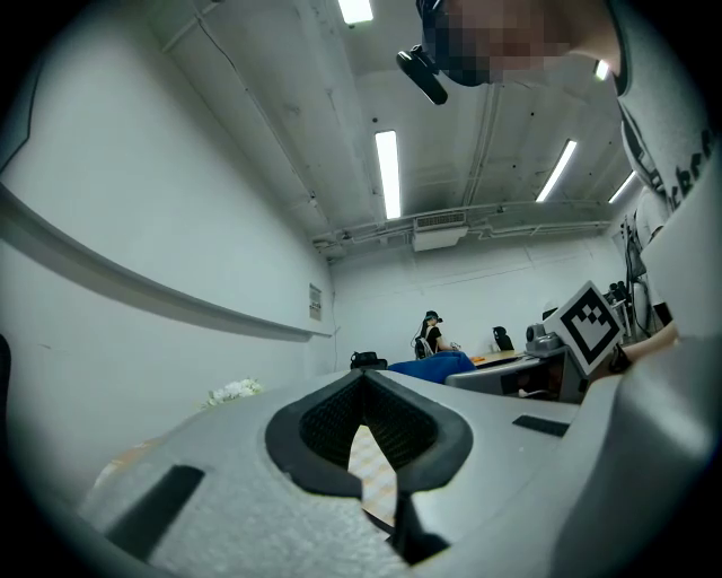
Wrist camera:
the point at column 306, row 217 distance to camera (metres)	2.29
farther target (the point at column 316, row 255, the point at column 417, row 152)	point at column 316, row 255
farther item, the point at column 447, row 333 vs the point at column 340, row 266	point at column 340, row 266
the point at column 460, row 288 depth (from camera) (metres)	2.68
the point at column 246, row 333 distance from viewpoint (metres)	1.35
distance between the point at column 316, row 255 and the point at column 460, row 288 (metres)	2.54
the point at column 306, row 217–the point at column 417, row 152 distance (metres)	1.73
